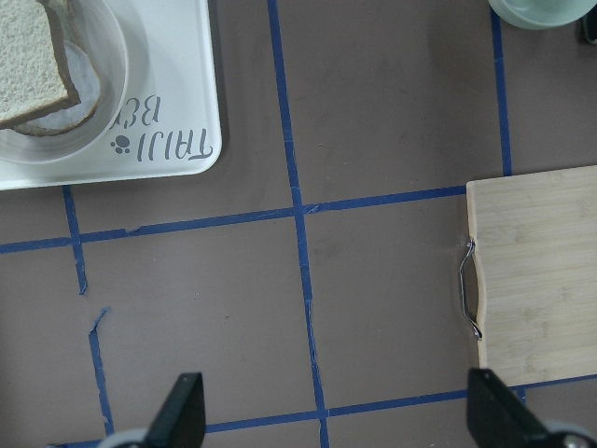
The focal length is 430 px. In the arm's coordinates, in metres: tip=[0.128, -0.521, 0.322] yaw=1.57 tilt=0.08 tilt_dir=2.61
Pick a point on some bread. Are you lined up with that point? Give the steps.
Bread: pixel (35, 83)
Where the gripper would land: (301, 263)
Gap right in the picture ≈ -0.243 m
Gap up in the picture ≈ 0.184 m
Picture right, in the arm's axes = (cos(yaw), sin(yaw)) = (cos(1.57), sin(1.57)) = (0.001, 1.000)
Picture up, in the arm's axes = (-sin(yaw), cos(yaw)) = (-1.000, 0.001)
Move = gap right × picture right + gap up × picture up = -0.243 × (0.001, 1.000) + 0.184 × (-1.000, 0.001) = (-0.184, -0.243) m
New position = tip + move = (0.128, -0.521) + (-0.184, -0.243) = (-0.056, -0.764) m
Distance to move = √((-0.184)² + (-0.243)²) = 0.305 m
Lined up (within 0.02 m)? 0.305 ≥ 0.02, so no
